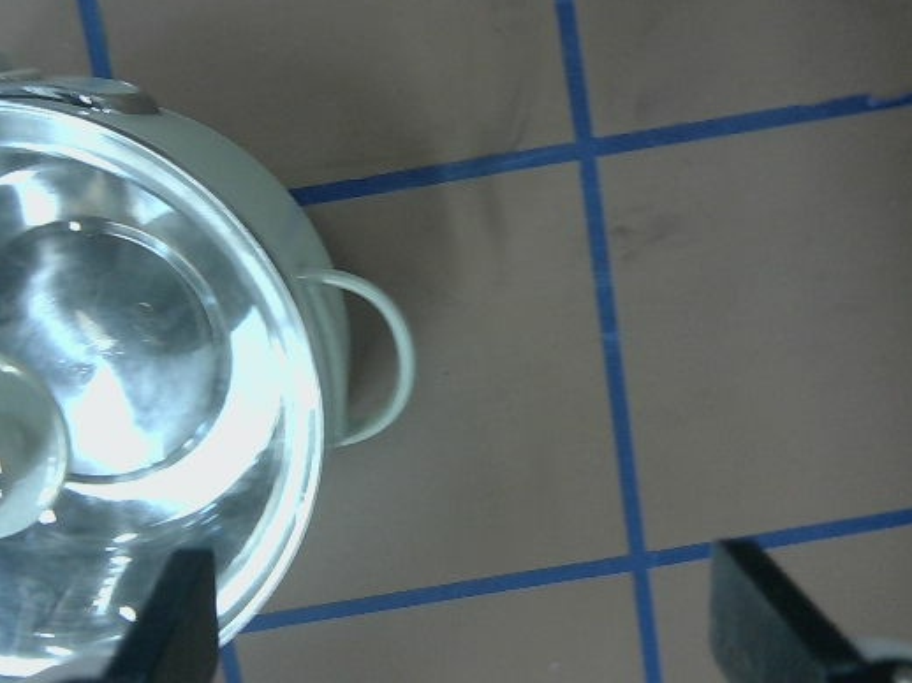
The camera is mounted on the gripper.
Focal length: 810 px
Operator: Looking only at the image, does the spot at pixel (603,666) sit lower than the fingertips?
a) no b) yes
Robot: b
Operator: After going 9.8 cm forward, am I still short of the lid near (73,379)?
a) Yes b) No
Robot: a
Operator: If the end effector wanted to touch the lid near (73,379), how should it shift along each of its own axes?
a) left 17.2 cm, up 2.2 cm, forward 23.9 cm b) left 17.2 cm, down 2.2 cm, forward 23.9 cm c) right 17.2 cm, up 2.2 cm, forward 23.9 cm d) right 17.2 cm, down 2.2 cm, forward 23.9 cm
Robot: b
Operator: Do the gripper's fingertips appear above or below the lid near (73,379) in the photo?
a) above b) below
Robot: b
